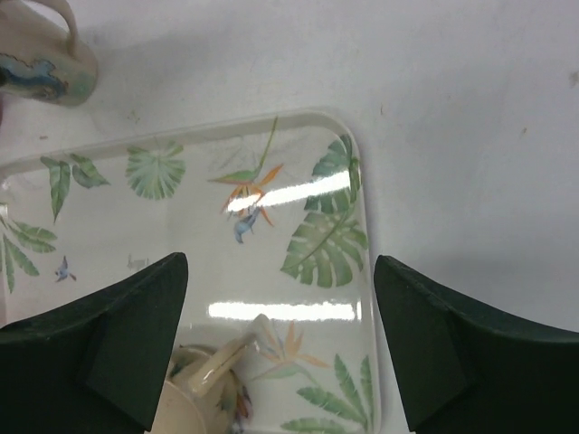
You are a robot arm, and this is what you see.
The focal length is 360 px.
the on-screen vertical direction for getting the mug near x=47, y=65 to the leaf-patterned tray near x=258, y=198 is down
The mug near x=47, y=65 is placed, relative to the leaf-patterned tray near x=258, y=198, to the left in this shot.
